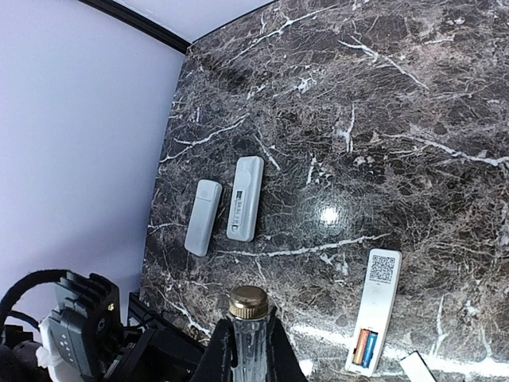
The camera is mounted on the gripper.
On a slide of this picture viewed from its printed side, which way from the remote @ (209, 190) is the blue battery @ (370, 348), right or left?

right

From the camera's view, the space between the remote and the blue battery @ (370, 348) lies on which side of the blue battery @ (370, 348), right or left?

left

